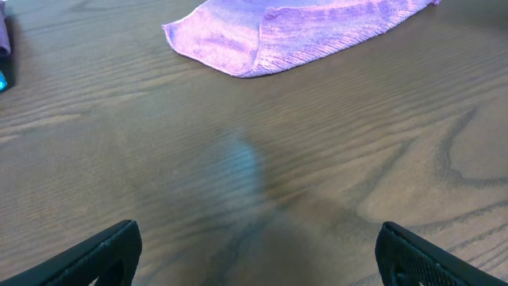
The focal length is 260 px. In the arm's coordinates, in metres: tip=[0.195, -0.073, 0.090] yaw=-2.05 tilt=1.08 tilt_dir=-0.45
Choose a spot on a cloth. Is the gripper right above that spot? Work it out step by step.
Cloth: at (252, 38)
Going straight down, the gripper lands at: (261, 277)
Gap right in the picture ≈ -0.009 m
Gap up in the picture ≈ 0.266 m
Picture right, in the arm's axes = (cos(yaw), sin(yaw)) = (cos(-2.05), sin(-2.05)) = (-0.461, -0.887)
Picture up, in the arm's axes = (-sin(yaw), cos(yaw)) = (0.887, -0.461)
Move = gap right · picture right + gap up · picture up = -0.009 · (-0.461, -0.887) + 0.266 · (0.887, -0.461) = (0.240, -0.115) m
New position = tip + move = (0.195, -0.073) + (0.240, -0.115) = (0.435, -0.188) m
Distance to move = √(0.240² + (-0.115)²) = 0.266 m
Lined up (within 0.02 m)? 0.266 ≥ 0.02, so no
